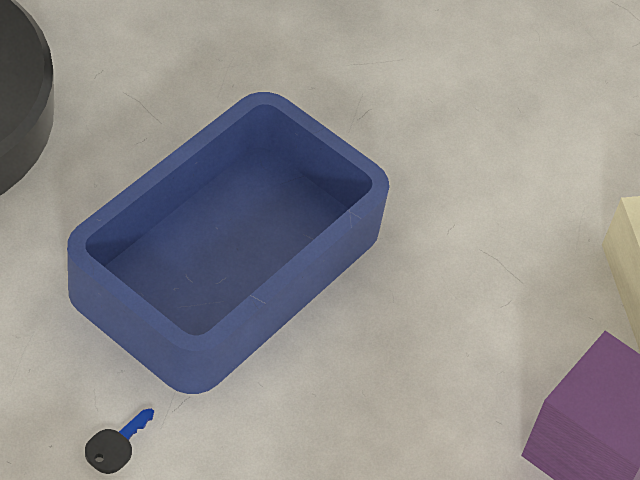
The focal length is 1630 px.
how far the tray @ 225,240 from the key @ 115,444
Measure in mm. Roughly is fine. 120 mm.
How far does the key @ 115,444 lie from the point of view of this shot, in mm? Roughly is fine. 692 mm.
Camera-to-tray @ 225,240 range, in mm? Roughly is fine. 763 mm.
